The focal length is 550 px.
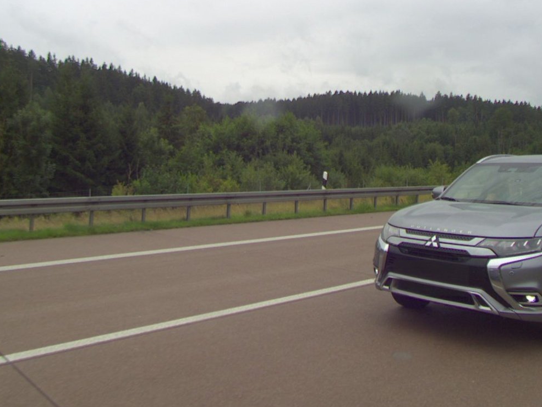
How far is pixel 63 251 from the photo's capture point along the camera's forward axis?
358 inches

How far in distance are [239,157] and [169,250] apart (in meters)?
30.7

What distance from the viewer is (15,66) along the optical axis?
47.1 meters

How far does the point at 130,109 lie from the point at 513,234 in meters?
54.5

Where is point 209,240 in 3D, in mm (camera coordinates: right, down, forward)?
(-1196, 680, 10565)

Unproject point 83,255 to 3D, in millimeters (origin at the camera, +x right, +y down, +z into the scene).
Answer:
(-3007, 799, 8703)

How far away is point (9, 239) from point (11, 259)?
2336 millimetres

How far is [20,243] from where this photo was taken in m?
10.1

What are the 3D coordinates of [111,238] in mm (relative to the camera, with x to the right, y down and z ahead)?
(-3125, 663, 10644)

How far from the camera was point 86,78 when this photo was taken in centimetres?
5019

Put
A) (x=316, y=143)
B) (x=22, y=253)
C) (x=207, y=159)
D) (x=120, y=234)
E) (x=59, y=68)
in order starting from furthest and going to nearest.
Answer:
(x=59, y=68) → (x=316, y=143) → (x=207, y=159) → (x=120, y=234) → (x=22, y=253)

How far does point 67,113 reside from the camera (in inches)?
1958

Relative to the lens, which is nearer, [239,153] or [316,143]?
[239,153]

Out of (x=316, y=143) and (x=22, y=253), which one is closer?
(x=22, y=253)

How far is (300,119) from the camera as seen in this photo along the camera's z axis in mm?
44421

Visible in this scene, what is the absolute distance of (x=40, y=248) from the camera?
939 centimetres

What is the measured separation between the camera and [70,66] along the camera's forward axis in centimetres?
5180

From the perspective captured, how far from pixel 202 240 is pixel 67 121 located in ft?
142

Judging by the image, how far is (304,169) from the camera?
3853 centimetres

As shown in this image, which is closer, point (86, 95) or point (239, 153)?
point (239, 153)

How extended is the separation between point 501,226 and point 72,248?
719 cm

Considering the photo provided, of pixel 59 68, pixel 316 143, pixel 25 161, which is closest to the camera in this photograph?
pixel 25 161

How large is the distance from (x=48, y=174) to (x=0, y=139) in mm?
5105
